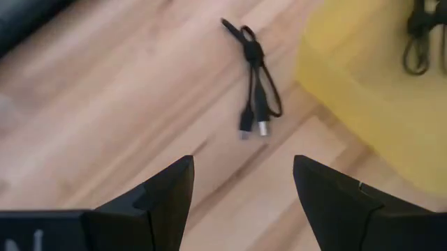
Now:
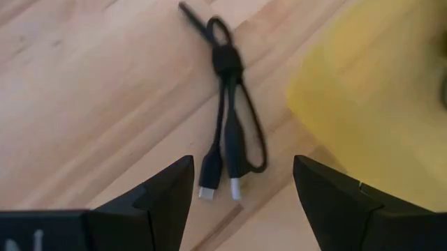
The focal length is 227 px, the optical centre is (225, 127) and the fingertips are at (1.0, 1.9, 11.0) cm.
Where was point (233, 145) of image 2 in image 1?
[259, 101]
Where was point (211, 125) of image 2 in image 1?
[245, 91]
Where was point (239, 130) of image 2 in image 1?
[263, 93]
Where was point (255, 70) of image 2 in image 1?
[272, 56]
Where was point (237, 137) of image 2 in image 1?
[262, 98]
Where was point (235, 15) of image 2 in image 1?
[257, 24]
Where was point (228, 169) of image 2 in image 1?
[257, 118]
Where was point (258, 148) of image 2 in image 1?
[276, 102]
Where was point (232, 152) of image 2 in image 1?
[259, 105]
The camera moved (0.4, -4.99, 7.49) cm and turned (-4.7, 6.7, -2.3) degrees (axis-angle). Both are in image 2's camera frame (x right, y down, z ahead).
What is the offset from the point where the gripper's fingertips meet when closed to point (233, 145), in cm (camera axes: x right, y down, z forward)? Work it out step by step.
In image 1: (259, 101)
Lens distortion: small
With the camera's turn undone = (259, 101) rotated by (4.7, -6.7, 2.3) degrees = (234, 83)
Shift in y = 83 − 145 = -62 px
Pixels from centre = 83 − 127 = -44 px
Depth = (focal length × move down − pixels from centre × move ahead) ÷ shift = (227 × (-4.99) − (-44) × 7.49) ÷ (-62) = (-1132.73 − (-329.56)) ÷ (-62) = -803.17 ÷ (-62) = 13.0 cm
Right of the camera = (x − centre x) × depth ÷ focal length = (233 − 225) × 13.0 ÷ 227 = 0.5 cm
Down from the camera = (y − centre y) × depth ÷ focal length = (145 − 127) × 13.0 ÷ 227 = 1.0 cm
From the fingertips = (right, down, depth) − fingertips = (0.5, 1.0, 13.0) − (1.0, 1.9, 11.0) = (-0.5, -0.9, 2.0) cm
Between the fingers? no
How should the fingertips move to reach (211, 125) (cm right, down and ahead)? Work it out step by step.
In image 1: (245, 91)
Lens distortion: small
With the camera's turn undone = (245, 91) rotated by (4.7, -6.7, 2.3) degrees = (220, 72)
Shift in y = 72 − 125 = -53 px
Pixels from centre = 72 − 127 = -55 px
Depth = (focal length × move down − pixels from centre × move ahead) ÷ shift = (227 × (-4.99) − (-55) × 7.49) ÷ (-53) = (-1132.73 − (-411.95)) ÷ (-53) = -720.78 ÷ (-53) = 13.6 cm
Right of the camera = (x − centre x) × depth ÷ focal length = (211 − 225) × 13.6 ÷ 227 = -0.8 cm
Down from the camera = (y − centre y) × depth ÷ focal length = (125 − 127) × 13.6 ÷ 227 = -0.1 cm
From the fingertips = (right, down, depth) − fingertips = (-0.8, -0.1, 13.6) − (1.0, 1.9, 11.0) = (-1.8, -2.0, 2.6) cm
Between the fingers? no
